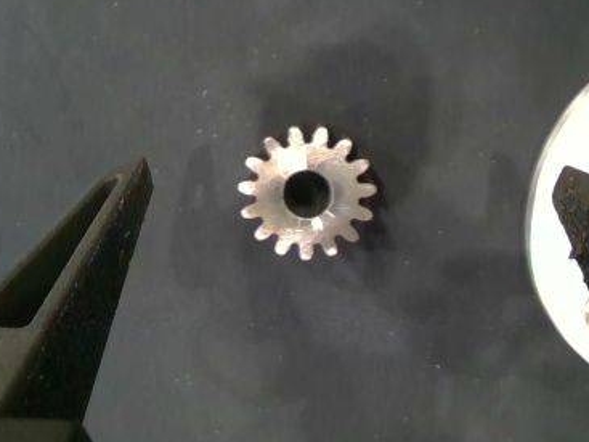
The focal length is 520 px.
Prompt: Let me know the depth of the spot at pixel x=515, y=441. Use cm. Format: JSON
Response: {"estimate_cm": 21.1}

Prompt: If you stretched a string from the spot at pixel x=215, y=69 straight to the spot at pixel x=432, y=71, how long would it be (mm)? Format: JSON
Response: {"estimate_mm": 75}

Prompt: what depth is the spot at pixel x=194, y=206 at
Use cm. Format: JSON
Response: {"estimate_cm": 19.2}

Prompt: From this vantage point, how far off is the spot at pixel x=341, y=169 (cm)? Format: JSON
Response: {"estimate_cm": 16.2}

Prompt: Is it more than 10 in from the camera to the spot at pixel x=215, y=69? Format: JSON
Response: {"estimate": false}

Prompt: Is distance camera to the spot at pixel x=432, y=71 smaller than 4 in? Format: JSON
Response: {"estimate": false}

